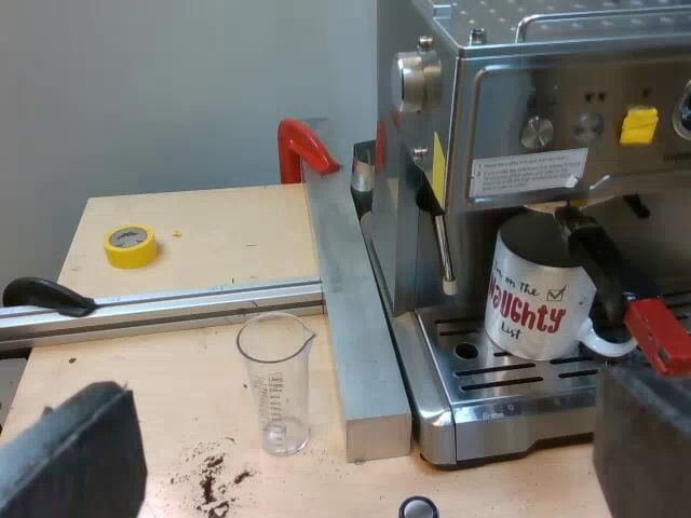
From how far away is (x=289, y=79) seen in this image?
3.113 feet

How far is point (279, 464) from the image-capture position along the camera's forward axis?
52.3 centimetres

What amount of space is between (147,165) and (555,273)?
0.70 m

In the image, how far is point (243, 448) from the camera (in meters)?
0.54

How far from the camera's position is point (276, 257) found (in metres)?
0.74

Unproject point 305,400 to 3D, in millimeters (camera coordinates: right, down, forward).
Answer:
(-38, 98, 508)

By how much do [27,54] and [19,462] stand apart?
36.47 inches

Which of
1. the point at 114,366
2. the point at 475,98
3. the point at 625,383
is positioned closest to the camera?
the point at 625,383

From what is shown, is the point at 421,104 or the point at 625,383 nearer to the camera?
the point at 625,383

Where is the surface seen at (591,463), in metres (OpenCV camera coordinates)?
(0.186, 0.148, 0.518)

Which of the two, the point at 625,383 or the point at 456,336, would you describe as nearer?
the point at 625,383

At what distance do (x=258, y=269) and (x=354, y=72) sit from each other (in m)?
0.39

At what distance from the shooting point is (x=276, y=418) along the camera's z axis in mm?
498

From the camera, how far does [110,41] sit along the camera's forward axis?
87.9 cm

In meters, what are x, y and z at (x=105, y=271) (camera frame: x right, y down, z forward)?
(-0.274, -0.004, 0.726)

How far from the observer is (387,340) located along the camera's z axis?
1.835ft

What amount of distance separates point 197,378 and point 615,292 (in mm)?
374

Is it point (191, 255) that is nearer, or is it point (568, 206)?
point (568, 206)

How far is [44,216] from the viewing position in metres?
1.00

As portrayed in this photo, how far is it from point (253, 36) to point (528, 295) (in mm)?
602

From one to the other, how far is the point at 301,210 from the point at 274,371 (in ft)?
1.27

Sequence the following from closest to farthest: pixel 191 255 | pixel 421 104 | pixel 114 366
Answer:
pixel 421 104, pixel 114 366, pixel 191 255

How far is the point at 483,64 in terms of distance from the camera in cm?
34.0
